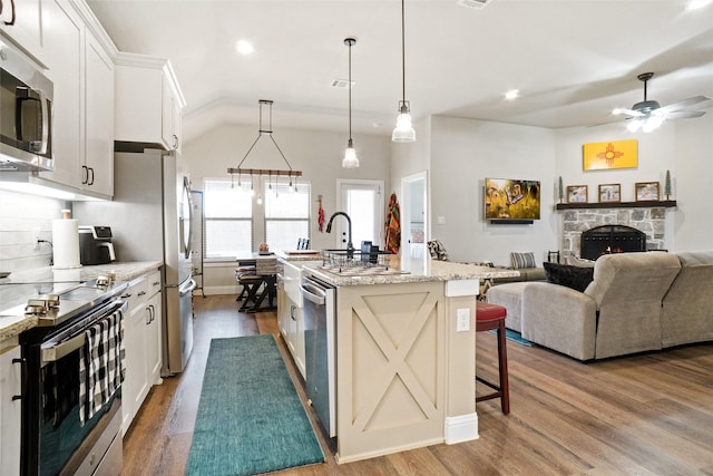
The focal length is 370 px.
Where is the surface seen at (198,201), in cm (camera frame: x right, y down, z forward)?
(-264, -61, 620)

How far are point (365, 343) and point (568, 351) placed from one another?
7.75 feet

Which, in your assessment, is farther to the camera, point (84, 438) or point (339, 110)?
point (339, 110)

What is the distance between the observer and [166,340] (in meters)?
3.01

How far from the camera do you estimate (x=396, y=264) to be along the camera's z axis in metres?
2.54

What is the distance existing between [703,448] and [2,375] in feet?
10.2

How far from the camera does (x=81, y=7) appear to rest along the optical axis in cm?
219

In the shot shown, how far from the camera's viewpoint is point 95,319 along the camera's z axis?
4.96 ft

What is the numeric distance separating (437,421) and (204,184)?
5712 mm

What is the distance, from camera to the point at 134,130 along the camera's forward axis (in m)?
2.95

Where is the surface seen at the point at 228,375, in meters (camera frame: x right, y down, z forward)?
(-1.05, 1.13, 3.06)

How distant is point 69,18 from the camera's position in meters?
2.10

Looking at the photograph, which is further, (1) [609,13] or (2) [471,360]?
(1) [609,13]

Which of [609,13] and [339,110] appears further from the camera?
[339,110]

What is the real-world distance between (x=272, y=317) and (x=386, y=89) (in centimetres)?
340

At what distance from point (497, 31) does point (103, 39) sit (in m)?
3.28

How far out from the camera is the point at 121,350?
1778mm

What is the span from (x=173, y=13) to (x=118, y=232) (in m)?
1.77

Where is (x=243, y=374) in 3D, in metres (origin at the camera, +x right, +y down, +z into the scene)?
(-0.94, 1.13, 3.08)

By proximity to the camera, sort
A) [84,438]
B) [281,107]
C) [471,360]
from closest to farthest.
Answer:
[84,438] < [471,360] < [281,107]

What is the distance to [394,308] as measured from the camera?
1997 millimetres

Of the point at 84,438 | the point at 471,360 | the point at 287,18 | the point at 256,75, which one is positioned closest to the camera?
the point at 84,438

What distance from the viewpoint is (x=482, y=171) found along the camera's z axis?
6469 mm
